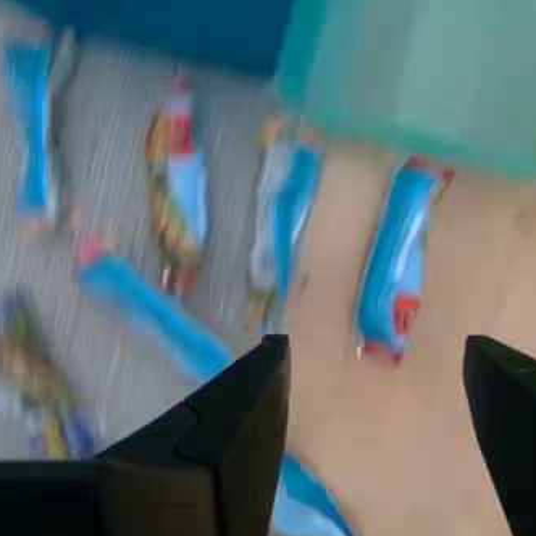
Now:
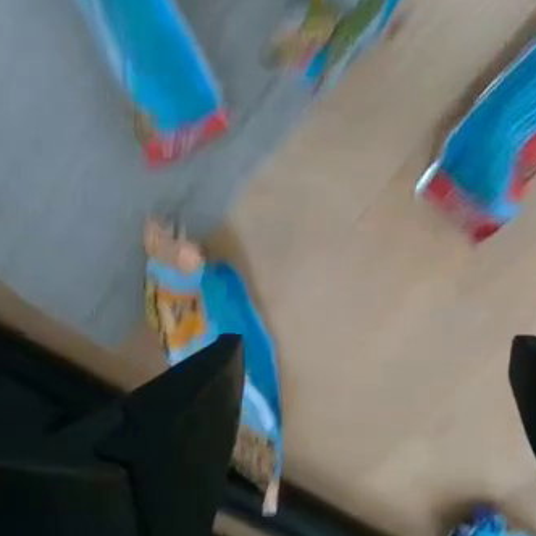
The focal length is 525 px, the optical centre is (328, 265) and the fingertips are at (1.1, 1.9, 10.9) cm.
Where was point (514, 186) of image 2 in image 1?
[397, 327]
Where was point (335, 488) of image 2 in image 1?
out of view
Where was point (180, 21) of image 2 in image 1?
[206, 330]
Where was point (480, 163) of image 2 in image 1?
[375, 324]
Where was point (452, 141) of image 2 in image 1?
[358, 321]
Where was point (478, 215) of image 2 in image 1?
[390, 349]
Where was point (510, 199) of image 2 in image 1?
[398, 334]
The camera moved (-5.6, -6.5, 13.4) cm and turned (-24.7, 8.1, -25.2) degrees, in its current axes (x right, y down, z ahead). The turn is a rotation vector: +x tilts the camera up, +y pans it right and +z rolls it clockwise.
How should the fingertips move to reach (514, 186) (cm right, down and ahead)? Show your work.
Same point in image 1: (397, 327)
Lens distortion: small
Corrected for the turn = (397, 327) rotated by (24.7, -8.1, 25.2) degrees = (342, 111)
Shift in x = 342 - 514 = -172 px
Pixels from centre = 342 - 328 = 14 px
Depth = (focal length * move right - pixels from centre * move ahead) / shift = (525 * (-5.6) - 14 * 13.4) / (-172) = (-2940 - 187.6) / (-172) = -3127.6 / (-172) = 18.2 cm
Right of the camera = (x - centre x) * depth / focal length = (514 - 328) * 18.2 / 525 = 6.4 cm
Down from the camera = (y - centre y) * depth / focal length = (186 - 265) * 18.2 / 525 = -2.7 cm
Offset = (right, down, depth) - fingertips = (6.4, -2.7, 18.2) - (1.1, 1.9, 10.9) = (5.3, -4.6, 7.3) cm
Would the fingertips close on that exact spot? no
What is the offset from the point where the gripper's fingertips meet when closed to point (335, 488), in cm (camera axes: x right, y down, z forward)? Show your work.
Same point in image 1: out of view, so can't triangulate
Depth: about 25.9 cm
Right of the camera = (x - centre x) * depth / focal length = (335 - 328) * 25.9 / 525 = 0.3 cm
Down from the camera = (y - centre y) * depth / focal length = (488 - 265) * 25.9 / 525 = 11.0 cm
Offset = (right, down, depth) - fingertips = (0.3, 11.0, 25.9) - (1.1, 1.9, 10.9) = (-0.8, 9.1, 15.0) cm
Would the fingertips close on that exact spot? no
